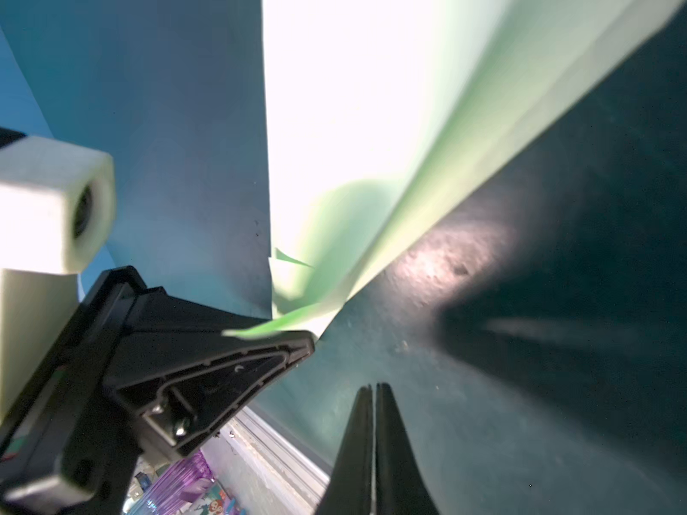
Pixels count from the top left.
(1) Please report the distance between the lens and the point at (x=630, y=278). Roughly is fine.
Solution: 6 centimeters.
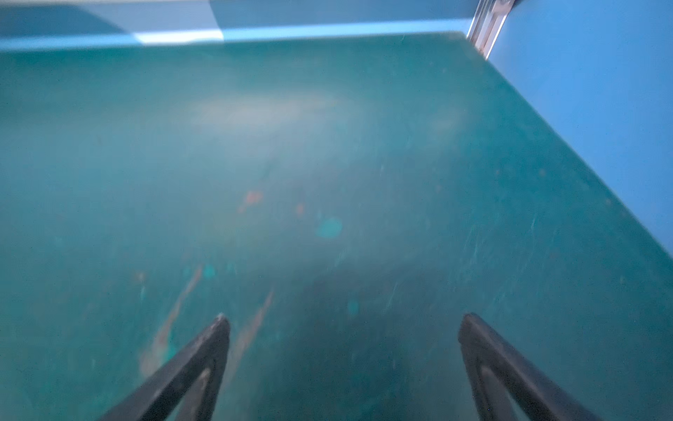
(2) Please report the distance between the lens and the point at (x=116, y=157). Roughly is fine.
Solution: 21 centimeters.
